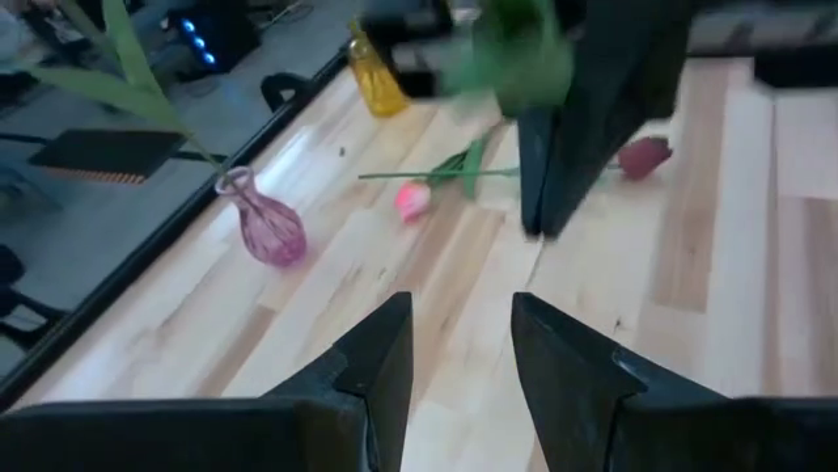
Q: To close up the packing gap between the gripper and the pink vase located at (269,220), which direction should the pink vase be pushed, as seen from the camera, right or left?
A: right
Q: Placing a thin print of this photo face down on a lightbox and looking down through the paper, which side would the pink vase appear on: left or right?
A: right
